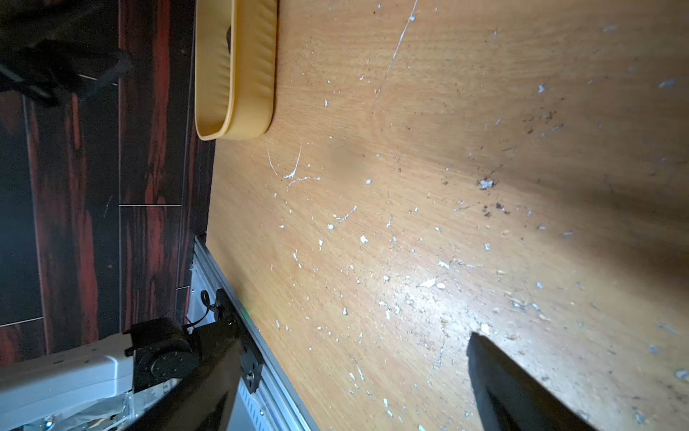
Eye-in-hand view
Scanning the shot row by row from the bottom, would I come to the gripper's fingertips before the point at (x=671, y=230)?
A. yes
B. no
A
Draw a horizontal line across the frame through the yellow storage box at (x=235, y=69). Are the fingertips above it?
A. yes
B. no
B
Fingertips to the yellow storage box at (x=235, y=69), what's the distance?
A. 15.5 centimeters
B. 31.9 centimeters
B
